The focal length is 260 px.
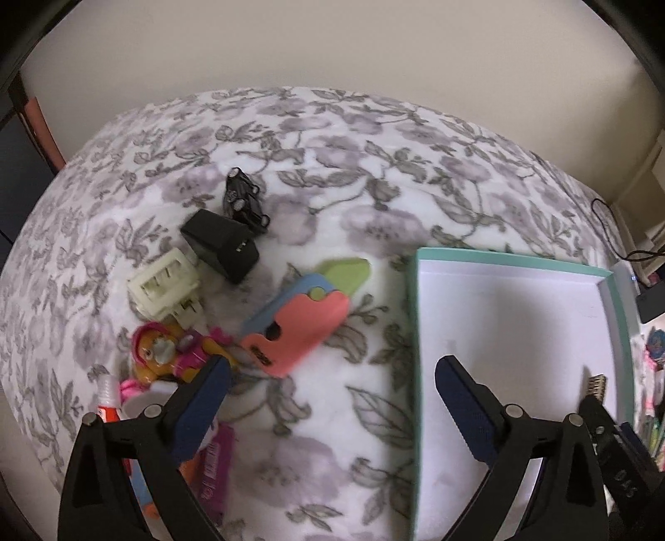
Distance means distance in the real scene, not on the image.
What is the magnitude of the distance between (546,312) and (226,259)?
269 millimetres

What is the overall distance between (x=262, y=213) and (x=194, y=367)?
0.132 m

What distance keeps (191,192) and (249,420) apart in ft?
0.732

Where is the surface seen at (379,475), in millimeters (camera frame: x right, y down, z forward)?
(30, 119, 127)

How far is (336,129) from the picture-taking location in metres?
0.273

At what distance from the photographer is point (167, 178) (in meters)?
0.224

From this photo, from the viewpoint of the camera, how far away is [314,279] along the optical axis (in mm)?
166

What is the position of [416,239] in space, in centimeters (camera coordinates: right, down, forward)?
(7.0, -3.9, 20.2)

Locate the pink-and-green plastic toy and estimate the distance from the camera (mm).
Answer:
(301, 321), 151 mm

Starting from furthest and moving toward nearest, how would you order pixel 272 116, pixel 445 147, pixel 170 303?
pixel 272 116 → pixel 445 147 → pixel 170 303

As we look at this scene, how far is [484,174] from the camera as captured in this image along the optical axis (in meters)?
0.247

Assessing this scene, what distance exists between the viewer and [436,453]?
130mm

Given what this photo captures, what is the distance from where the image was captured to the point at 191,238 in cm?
15.8

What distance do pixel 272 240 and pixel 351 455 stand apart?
0.167 meters

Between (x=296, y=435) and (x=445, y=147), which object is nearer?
(x=296, y=435)

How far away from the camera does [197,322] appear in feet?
0.553

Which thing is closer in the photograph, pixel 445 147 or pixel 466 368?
pixel 466 368

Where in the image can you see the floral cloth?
[374, 167]

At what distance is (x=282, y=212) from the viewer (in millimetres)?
212
